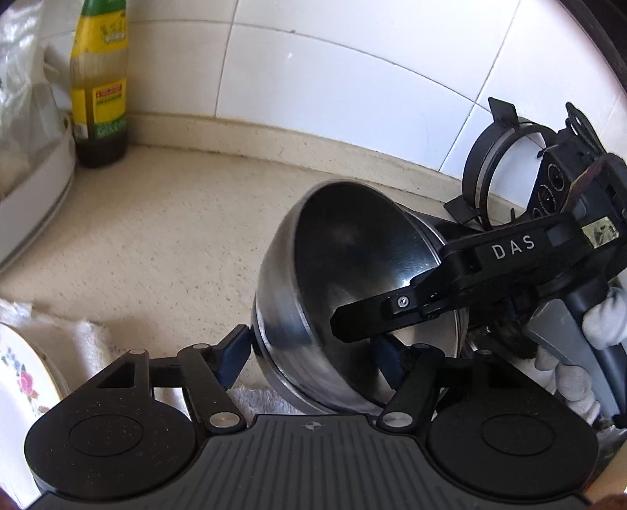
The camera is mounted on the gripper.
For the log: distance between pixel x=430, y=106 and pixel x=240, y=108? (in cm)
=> Roughly 23.9 cm in a straight line.
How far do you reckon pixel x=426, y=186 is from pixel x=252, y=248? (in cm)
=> Looks like 28.2 cm.
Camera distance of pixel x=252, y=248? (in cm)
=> That's 24.1 cm.
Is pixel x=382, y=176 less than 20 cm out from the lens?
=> no
